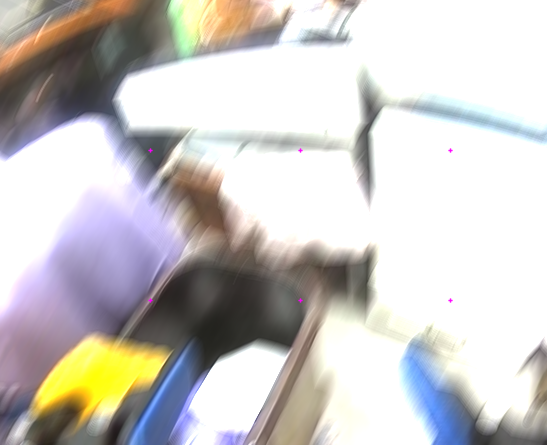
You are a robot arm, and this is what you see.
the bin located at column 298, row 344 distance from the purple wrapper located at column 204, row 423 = 21.9cm
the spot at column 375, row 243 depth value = 61.2cm
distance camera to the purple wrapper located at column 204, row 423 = 36.8cm
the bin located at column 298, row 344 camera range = 27.7cm
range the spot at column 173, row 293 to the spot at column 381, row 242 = 41.9cm
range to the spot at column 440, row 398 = 7.2cm
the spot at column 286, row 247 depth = 76.1cm
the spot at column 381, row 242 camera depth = 62.0cm
